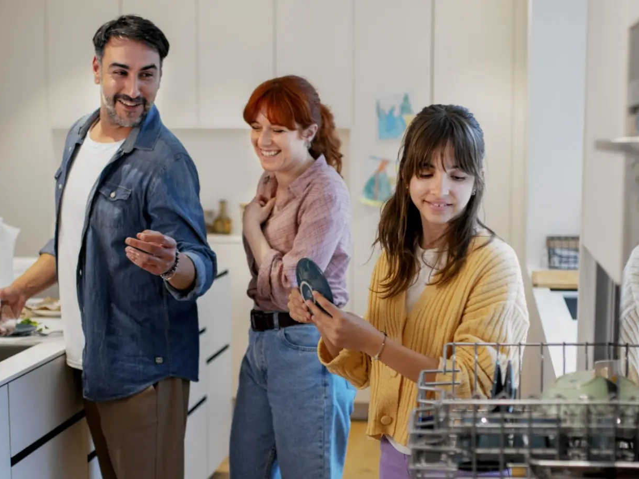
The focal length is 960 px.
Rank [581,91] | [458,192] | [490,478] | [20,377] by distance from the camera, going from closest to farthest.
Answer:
[490,478] → [458,192] → [20,377] → [581,91]

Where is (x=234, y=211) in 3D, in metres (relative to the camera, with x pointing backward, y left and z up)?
(-4.60, 0.41, 0.14)

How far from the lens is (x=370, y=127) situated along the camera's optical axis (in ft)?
14.2

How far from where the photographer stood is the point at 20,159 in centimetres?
474

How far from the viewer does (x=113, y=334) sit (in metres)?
2.18

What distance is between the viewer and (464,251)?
5.16 ft

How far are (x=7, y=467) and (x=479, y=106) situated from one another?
283cm

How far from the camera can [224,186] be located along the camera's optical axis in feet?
15.2

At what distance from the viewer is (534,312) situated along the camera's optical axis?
321 cm

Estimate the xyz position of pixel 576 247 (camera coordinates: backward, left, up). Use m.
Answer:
(-3.83, -1.02, -0.03)

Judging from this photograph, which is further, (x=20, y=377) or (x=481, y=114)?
(x=481, y=114)

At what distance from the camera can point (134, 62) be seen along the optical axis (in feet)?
7.31

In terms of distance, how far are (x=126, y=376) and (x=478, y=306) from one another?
98 centimetres

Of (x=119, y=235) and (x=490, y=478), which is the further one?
(x=119, y=235)

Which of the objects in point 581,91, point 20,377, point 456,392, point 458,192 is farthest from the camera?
point 581,91

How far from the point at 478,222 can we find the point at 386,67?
2.77 metres

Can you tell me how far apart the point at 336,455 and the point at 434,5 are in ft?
8.23

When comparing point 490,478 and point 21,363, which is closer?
point 490,478

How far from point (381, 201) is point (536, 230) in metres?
0.75

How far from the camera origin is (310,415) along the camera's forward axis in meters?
2.26

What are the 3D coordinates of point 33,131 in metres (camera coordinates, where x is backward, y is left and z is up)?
(-4.71, 1.41, 0.53)

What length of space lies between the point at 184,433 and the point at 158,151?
0.69 meters

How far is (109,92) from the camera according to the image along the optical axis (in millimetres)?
2250
